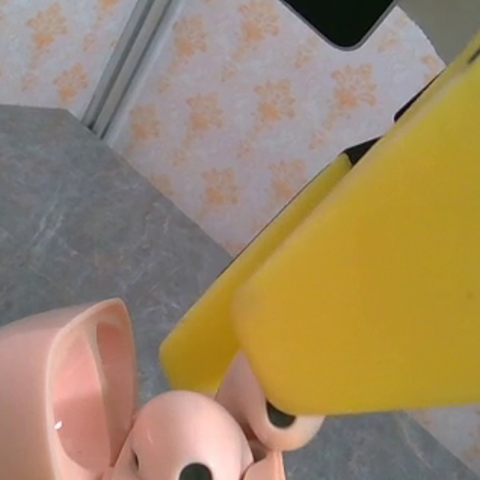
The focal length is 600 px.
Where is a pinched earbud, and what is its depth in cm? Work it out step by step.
Location: (281, 430)
Opposite edges: (226, 378), (307, 443)
Span in the image = sqrt((307 - 226)^2 + (443 - 378)^2) = 104 px
True span: about 1.3 cm
Distance from the camera = focal length * true span / span in the image = 600 * 1.3 / 104 = 7.5 cm
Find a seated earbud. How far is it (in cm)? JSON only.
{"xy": [187, 444], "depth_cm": 5.9}
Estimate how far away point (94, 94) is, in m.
0.80
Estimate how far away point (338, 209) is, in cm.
6.1
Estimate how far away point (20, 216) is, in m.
0.53
